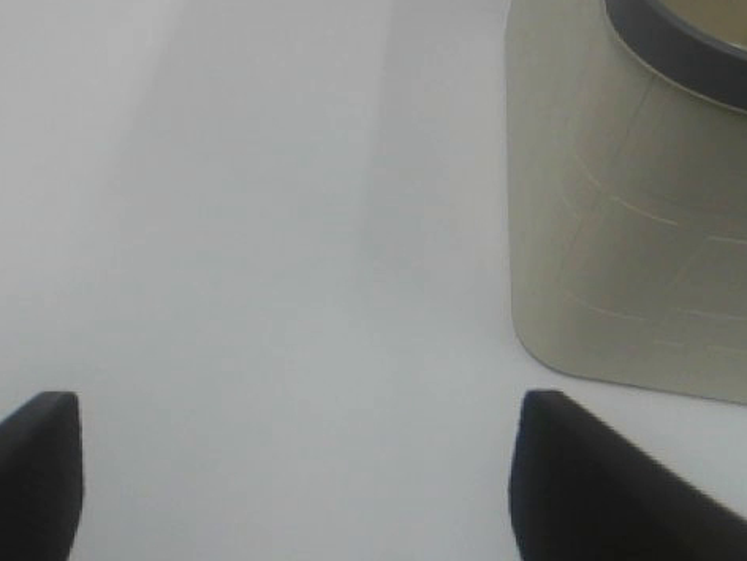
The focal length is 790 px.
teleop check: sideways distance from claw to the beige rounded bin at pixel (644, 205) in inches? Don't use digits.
right: five inches
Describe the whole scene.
A plain, pale grey-white surface fills most of the view. A beige, rounded container with a dark rim stands at the upper right, cut off by the edge of the photo. Two dark, blurry gripper fingers poke in at the bottom left and bottom right.
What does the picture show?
A beige container with a dark rim on a pale, otherwise bare surface, with dark gripper fingers at the bottom of the view.
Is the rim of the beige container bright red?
No, its rim is dark.
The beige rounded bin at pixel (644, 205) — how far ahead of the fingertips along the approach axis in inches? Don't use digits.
seven inches
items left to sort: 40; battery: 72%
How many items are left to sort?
40 items
